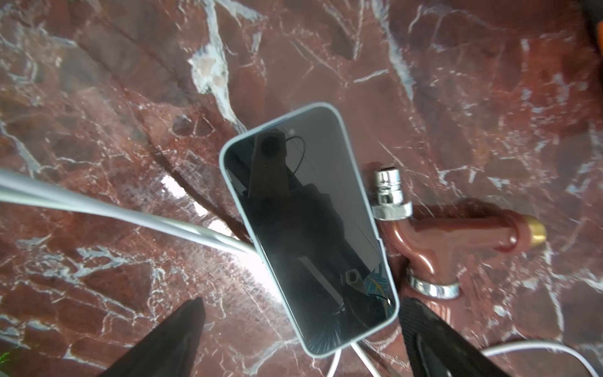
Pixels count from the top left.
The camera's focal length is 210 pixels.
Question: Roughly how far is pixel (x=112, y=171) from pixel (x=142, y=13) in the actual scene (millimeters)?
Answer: approx 85 mm

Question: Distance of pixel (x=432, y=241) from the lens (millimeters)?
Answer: 131 mm or so.

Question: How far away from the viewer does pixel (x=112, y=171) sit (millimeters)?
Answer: The camera is 129 mm from pixel (x=112, y=171).

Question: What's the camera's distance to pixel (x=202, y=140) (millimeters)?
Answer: It's 129 mm away.

